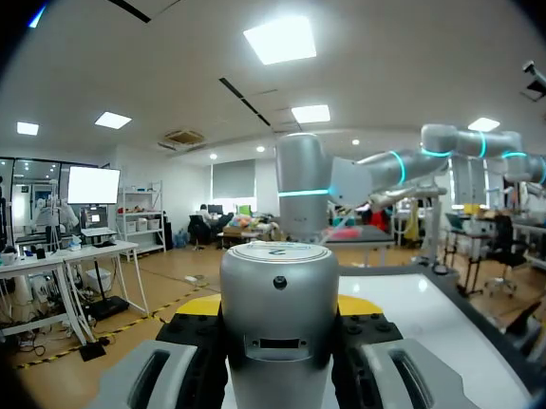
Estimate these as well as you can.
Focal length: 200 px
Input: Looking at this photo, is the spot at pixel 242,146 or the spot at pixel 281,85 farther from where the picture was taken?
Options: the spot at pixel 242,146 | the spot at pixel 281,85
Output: the spot at pixel 242,146
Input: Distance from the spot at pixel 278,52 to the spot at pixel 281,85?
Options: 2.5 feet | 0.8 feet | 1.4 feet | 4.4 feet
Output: 2.5 feet
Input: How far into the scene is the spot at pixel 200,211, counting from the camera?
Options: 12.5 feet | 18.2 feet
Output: 18.2 feet
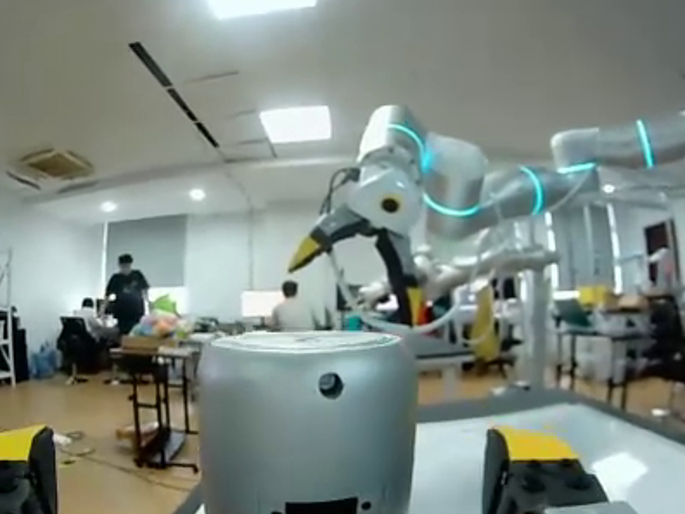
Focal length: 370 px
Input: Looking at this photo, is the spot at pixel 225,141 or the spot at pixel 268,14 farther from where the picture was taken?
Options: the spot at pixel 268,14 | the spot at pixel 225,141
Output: the spot at pixel 225,141
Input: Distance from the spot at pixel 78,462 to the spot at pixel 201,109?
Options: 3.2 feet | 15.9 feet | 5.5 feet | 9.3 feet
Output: 9.3 feet
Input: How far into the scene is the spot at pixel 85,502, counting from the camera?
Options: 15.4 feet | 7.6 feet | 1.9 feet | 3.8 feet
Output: 3.8 feet
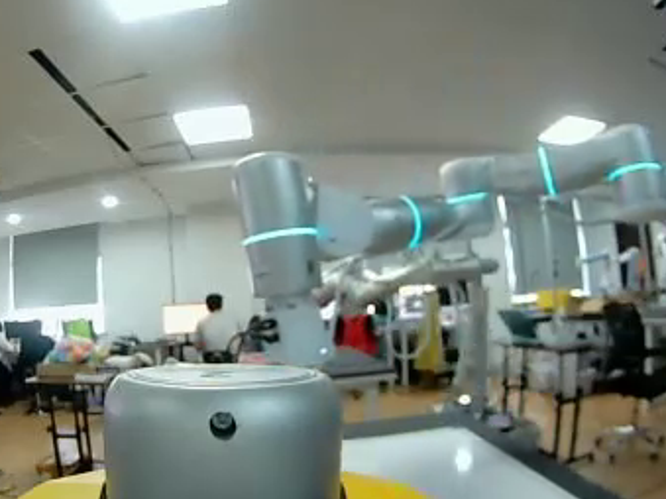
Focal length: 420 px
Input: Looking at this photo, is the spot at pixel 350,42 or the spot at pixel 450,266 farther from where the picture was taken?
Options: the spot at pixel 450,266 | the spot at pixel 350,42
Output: the spot at pixel 350,42
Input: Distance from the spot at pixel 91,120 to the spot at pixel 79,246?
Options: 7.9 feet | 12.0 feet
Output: 7.9 feet
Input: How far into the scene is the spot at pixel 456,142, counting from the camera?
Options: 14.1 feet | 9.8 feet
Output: 14.1 feet
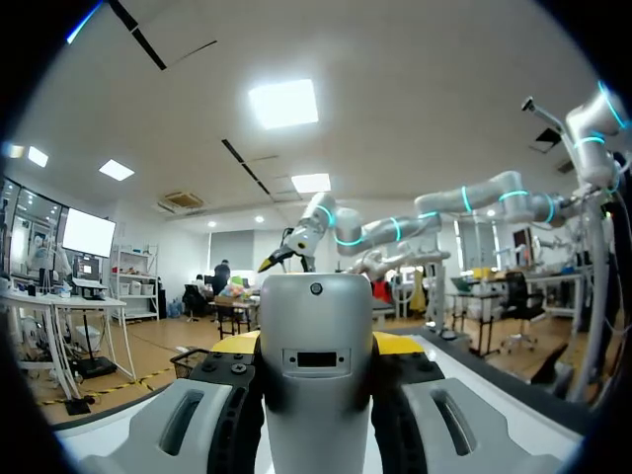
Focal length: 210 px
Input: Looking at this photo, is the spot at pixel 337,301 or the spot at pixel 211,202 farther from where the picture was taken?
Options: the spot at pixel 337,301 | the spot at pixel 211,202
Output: the spot at pixel 211,202
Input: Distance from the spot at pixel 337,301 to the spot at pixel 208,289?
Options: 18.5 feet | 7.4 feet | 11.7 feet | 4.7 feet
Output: 18.5 feet
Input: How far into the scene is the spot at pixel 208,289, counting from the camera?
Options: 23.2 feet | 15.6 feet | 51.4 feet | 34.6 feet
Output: 15.6 feet
